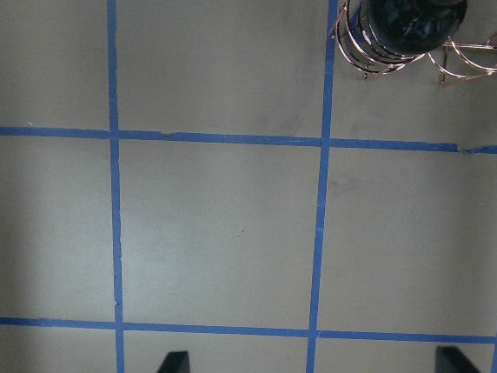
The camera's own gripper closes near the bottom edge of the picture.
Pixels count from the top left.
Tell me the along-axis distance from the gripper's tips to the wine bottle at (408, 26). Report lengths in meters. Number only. 0.135
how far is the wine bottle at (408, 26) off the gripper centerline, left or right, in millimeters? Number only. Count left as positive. -77
